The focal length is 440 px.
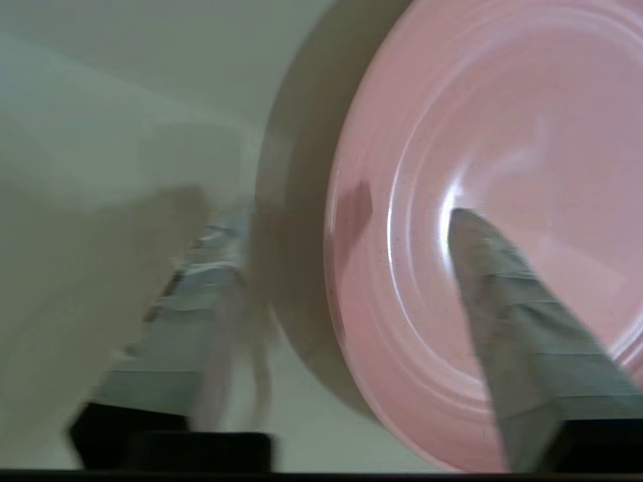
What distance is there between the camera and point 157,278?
13.6 cm

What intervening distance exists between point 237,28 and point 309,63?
2.4cm

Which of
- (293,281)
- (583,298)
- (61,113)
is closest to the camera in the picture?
(61,113)

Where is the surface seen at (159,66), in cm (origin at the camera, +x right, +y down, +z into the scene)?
(-4.7, -5.1, 12.5)

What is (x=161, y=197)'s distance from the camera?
13.2cm

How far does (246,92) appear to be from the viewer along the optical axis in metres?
0.134

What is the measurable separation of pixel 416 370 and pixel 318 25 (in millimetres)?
124

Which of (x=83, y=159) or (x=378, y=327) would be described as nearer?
(x=83, y=159)

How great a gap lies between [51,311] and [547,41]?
0.623 ft

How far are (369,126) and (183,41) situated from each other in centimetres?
6.1

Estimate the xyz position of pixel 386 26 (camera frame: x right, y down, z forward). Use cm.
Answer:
(2.1, -7.0, 14.3)

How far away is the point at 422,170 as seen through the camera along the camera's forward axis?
0.155 meters

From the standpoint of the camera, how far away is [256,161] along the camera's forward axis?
13.9 cm

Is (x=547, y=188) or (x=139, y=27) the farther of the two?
(x=547, y=188)

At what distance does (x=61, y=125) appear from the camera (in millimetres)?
121

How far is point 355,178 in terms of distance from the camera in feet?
0.463

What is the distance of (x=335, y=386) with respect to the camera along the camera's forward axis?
6.38 inches
